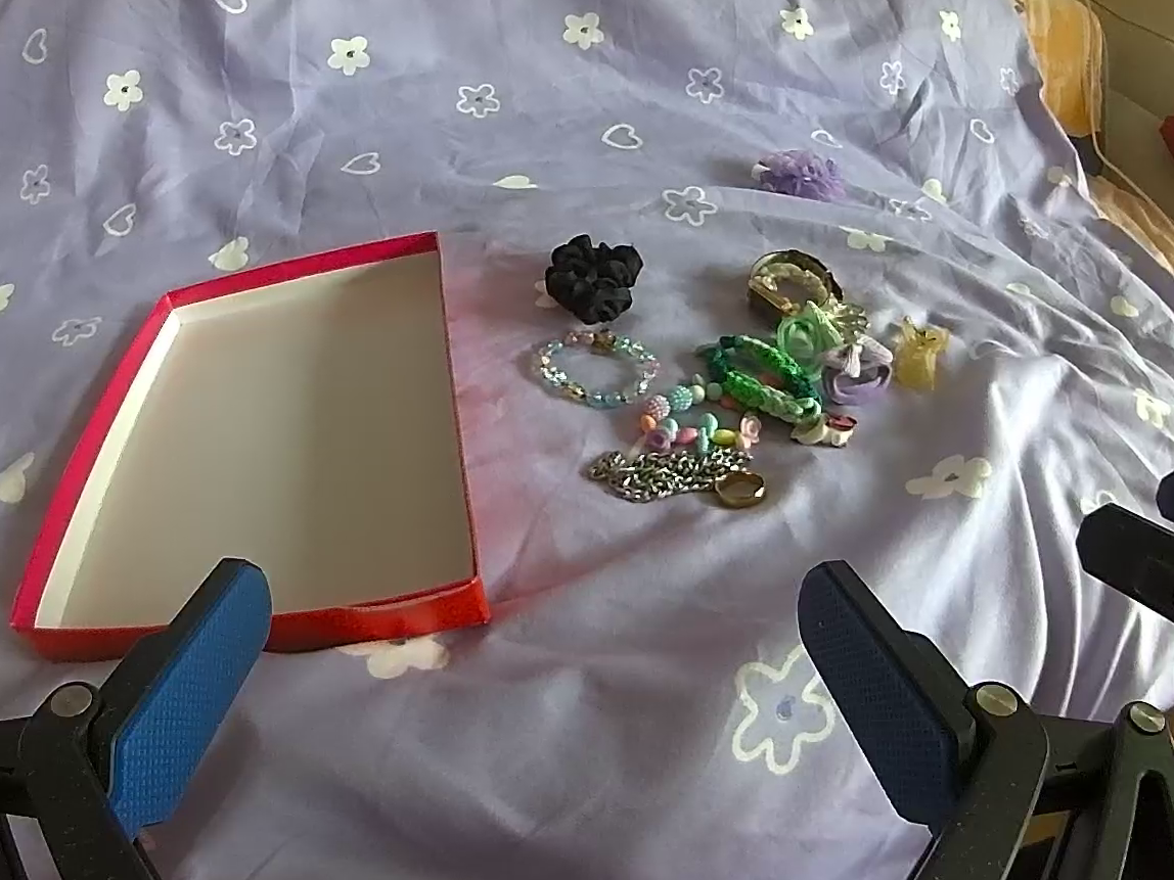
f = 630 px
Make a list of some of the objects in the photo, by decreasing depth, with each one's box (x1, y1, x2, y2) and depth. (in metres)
purple hair tie: [754, 150, 844, 202]; 0.484 m
gold bangle: [748, 249, 844, 324]; 0.396 m
black scrunchie: [544, 234, 643, 324]; 0.374 m
colorful bead bracelet: [533, 329, 660, 409]; 0.342 m
green hair tie: [776, 302, 868, 378]; 0.339 m
red box lid: [10, 234, 490, 660]; 0.320 m
yellow hair clip: [893, 318, 951, 390]; 0.314 m
purple hair tie: [822, 334, 893, 406]; 0.308 m
colorful bead bracelet: [641, 376, 709, 421]; 0.308 m
purple scrunchie: [822, 363, 892, 407]; 0.303 m
colorful bead bracelet: [638, 412, 761, 454]; 0.290 m
green hair tie: [697, 335, 822, 425]; 0.285 m

